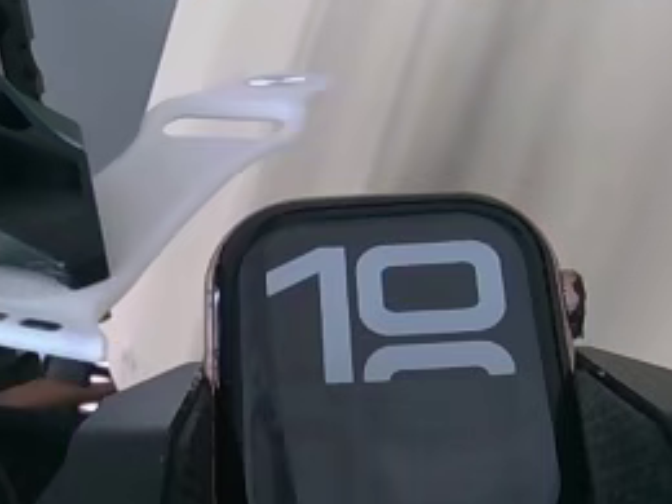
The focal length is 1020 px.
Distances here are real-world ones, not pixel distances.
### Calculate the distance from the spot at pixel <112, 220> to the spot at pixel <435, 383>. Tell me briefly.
Roughly 0.056 m in a straight line.

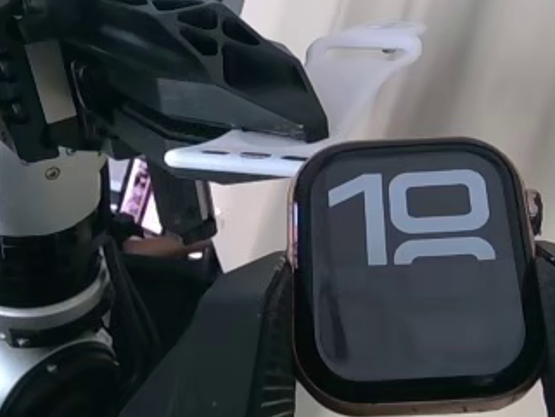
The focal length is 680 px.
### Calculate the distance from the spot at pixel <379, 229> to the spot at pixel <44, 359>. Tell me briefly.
Roughly 0.277 m in a straight line.

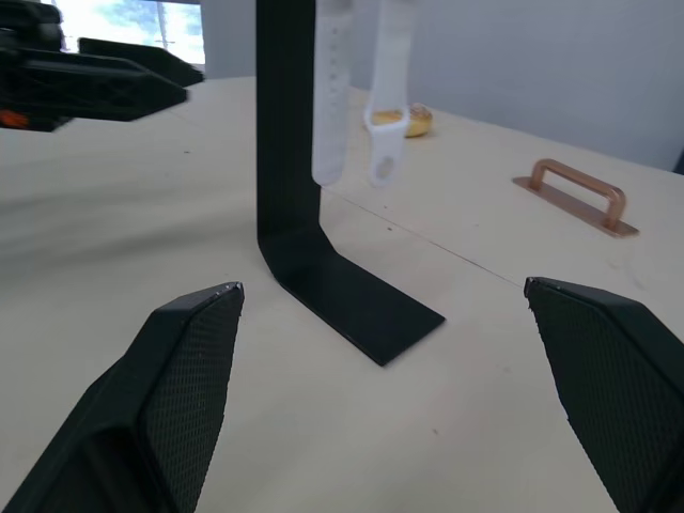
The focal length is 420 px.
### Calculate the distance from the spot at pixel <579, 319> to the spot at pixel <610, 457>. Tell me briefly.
Roughly 0.024 m in a straight line.

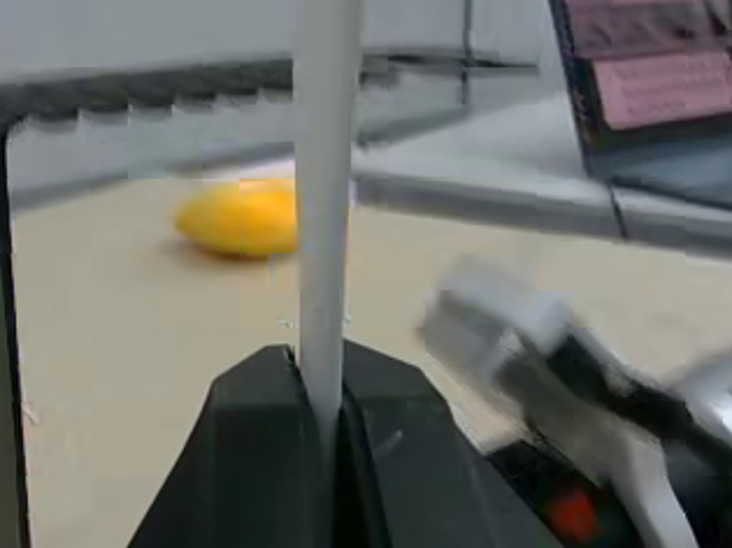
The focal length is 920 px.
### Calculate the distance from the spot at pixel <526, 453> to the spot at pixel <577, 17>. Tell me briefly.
Roughly 0.870 m in a straight line.

